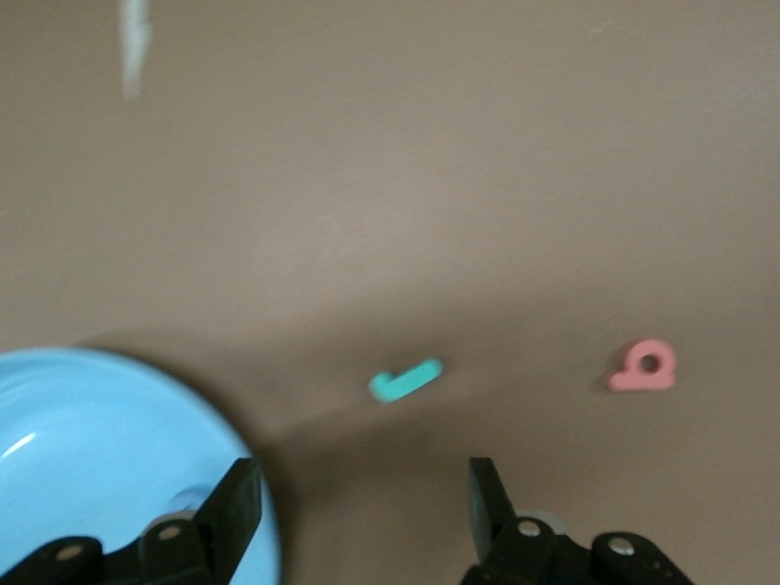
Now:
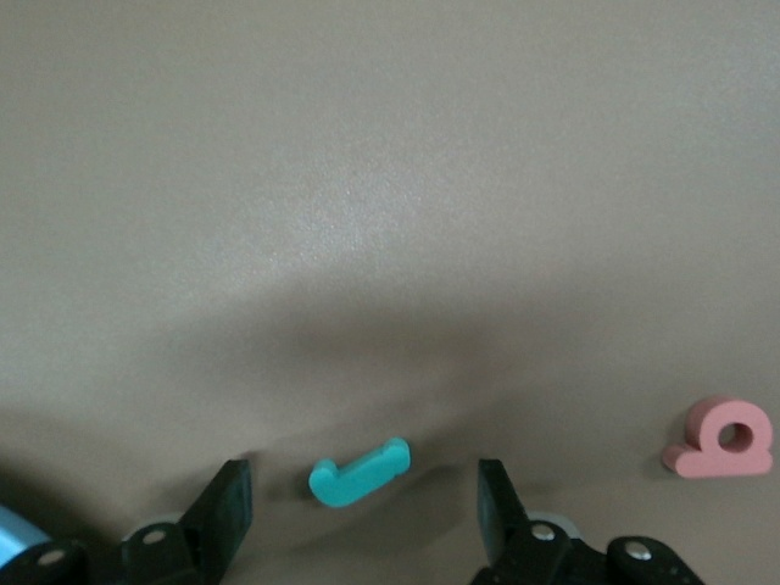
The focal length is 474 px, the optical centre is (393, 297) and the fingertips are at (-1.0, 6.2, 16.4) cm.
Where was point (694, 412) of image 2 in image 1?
[623, 349]
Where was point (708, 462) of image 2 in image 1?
[633, 380]
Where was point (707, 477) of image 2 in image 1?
[632, 390]
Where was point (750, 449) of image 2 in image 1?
[660, 371]
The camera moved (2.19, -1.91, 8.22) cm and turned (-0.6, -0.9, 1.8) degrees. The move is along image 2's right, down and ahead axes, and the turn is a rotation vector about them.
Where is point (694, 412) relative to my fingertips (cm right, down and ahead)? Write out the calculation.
Match in image 1: (623, 349)
Lens distortion: small
With the camera's turn undone = (623, 349) rotated by (0.6, 0.9, -1.8) degrees = (633, 337)
Disparity in y = 337 − 412 = -75 px
Pixels from centre = 337 − 297 = 40 px
Depth = (focal length × move down − pixels from centre × move ahead) / disparity = (474 × (-1.91) − 40 × 8.22) / (-75) = (-905.34 − 328.8) / (-75) = -1234.14 / (-75) = 16.5 cm
Right of the camera = (x − centre x) × depth / focal length = (694 − 393) × 16.5 / 474 = 10.5 cm
Down from the camera = (y − centre y) × depth / focal length = (412 − 297) × 16.5 / 474 = 4.0 cm
Offset = (right, down, depth) − fingertips = (10.5, 4.0, 16.5) − (-1.0, 6.2, 16.4) = (11.5, -2.2, 0.1) cm
If I closed now, would that point be between the fingertips? no
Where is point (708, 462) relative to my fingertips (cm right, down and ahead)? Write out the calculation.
Match in image 1: (633, 380)
Lens distortion: small
With the camera's turn undone = (633, 380) rotated by (0.6, 0.9, -1.8) degrees = (644, 368)
Disparity in y = 368 − 462 = -94 px
Pixels from centre = 368 − 297 = 71 px
Depth = (focal length × move down − pixels from centre × move ahead) / disparity = (474 × (-1.91) − 71 × 8.22) / (-94) = (-905.34 − 583.62) / (-94) = -1488.96 / (-94) = 15.8 cm
Right of the camera = (x − centre x) × depth / focal length = (708 − 393) × 15.8 / 474 = 10.5 cm
Down from the camera = (y − centre y) × depth / focal length = (462 − 297) × 15.8 / 474 = 5.5 cm
Offset = (right, down, depth) − fingertips = (10.5, 5.5, 15.8) − (-1.0, 6.2, 16.4) = (11.5, -0.7, -0.6) cm
If I closed now, would that point be between the fingertips? no
